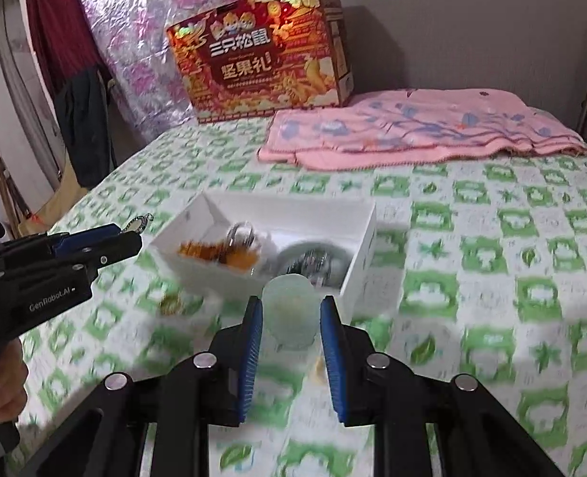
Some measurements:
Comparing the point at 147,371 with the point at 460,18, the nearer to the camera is the point at 147,371.
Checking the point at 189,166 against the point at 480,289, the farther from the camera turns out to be the point at 189,166.
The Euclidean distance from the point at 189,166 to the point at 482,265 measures 46.3 centimeters.
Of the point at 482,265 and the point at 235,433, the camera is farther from the point at 482,265.
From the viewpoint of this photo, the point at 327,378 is 17.3 centimeters away.
